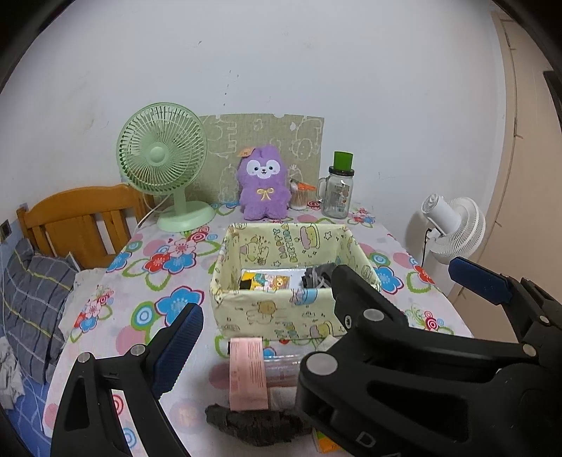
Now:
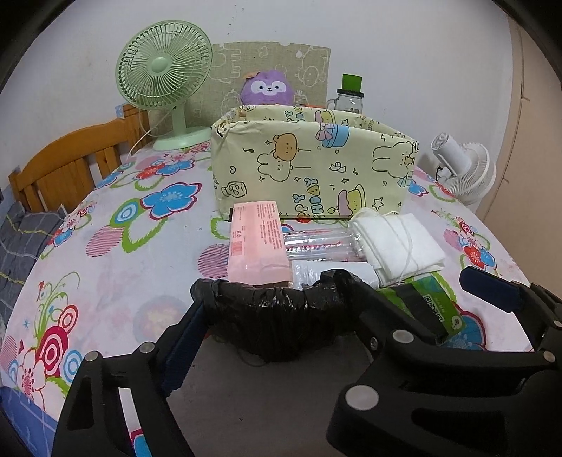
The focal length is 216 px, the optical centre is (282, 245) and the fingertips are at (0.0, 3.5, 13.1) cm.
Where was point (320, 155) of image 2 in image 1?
[294, 309]
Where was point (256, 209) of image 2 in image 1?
[247, 348]
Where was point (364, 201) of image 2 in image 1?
[331, 330]
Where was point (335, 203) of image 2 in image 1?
[307, 332]
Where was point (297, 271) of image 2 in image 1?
[273, 397]
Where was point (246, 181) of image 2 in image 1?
[239, 324]
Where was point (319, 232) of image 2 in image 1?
[291, 362]
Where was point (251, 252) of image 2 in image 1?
[243, 390]
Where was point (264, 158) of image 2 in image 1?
[251, 312]
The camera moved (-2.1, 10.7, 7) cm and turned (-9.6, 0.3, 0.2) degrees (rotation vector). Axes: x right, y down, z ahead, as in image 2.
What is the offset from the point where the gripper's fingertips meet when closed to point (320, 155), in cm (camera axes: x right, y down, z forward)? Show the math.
Match in image 1: (294, 309)
Lens distortion: too large to triangulate
Estimated depth ≈ 16.9 cm
Right of the camera ≈ 3.2 cm
Down from the camera ≈ -7.6 cm
Offset = (right, down, depth) - fingertips = (3.2, -7.6, 16.9) - (0.0, 3.5, 13.1) = (3.2, -11.1, 3.8) cm
Between the fingers? no
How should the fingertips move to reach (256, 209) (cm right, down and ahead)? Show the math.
Match in image 1: (247, 348)
Lens distortion: too large to triangulate
Estimated depth ≈ 17.9 cm
Right of the camera = (x - centre x) · depth / focal length = (256 - 282) · 17.9 / 216 = -2.2 cm
Down from the camera = (y - centre y) · depth / focal length = (209 - 245) · 17.9 / 216 = -3.0 cm
Offset = (right, down, depth) - fingertips = (-2.2, -3.0, 17.9) - (0.0, 3.5, 13.1) = (-2.2, -6.5, 4.8) cm
Between the fingers? no
